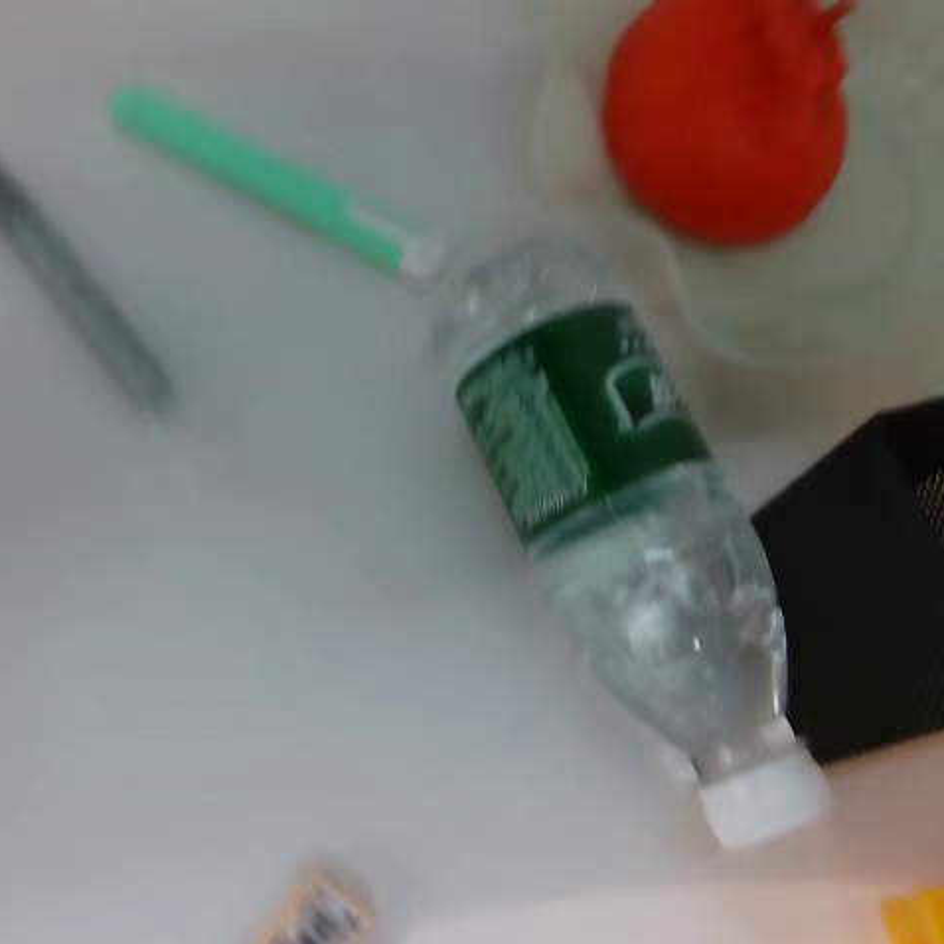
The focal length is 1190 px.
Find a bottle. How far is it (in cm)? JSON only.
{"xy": [611, 534], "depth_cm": 31.4}
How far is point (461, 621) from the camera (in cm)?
35.8
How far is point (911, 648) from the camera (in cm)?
28.4
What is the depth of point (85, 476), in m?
0.36
